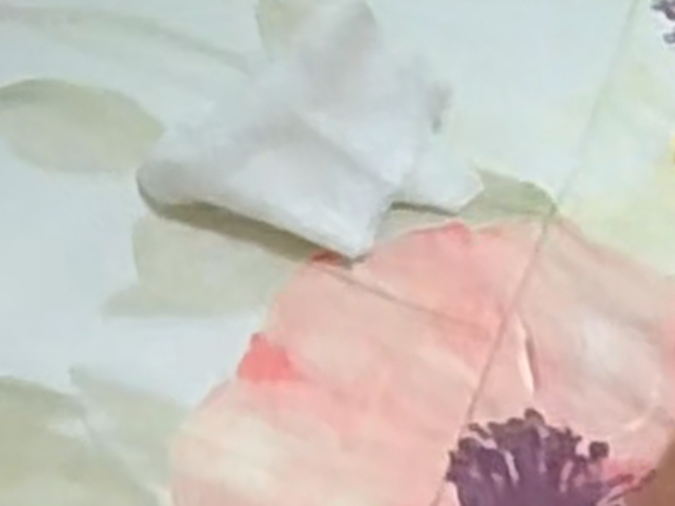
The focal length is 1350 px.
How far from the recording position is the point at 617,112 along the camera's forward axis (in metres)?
0.425

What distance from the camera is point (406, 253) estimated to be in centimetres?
39.5

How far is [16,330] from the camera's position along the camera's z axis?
14.87 inches

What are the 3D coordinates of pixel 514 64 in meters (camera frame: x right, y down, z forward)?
(0.057, -0.061, 0.431)

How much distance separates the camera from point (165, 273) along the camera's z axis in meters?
0.391

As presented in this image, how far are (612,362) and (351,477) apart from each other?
0.267 ft

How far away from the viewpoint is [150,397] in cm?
36.6

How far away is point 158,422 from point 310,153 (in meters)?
0.087

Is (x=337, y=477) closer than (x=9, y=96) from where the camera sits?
Yes

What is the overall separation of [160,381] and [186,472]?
0.094ft

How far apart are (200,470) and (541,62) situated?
17.5 centimetres

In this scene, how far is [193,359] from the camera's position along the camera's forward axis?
0.375m

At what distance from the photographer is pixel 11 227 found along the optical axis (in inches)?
15.64

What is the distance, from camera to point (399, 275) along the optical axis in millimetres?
392

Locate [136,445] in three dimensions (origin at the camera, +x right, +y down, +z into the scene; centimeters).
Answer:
(-5.3, 5.1, 35.8)

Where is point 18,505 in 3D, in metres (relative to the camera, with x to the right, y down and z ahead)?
(-0.082, 0.065, 0.350)

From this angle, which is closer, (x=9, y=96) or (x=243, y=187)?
(x=243, y=187)

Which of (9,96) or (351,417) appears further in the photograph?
(9,96)

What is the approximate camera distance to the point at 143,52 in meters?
0.430

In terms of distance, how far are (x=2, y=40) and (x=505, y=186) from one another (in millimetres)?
166
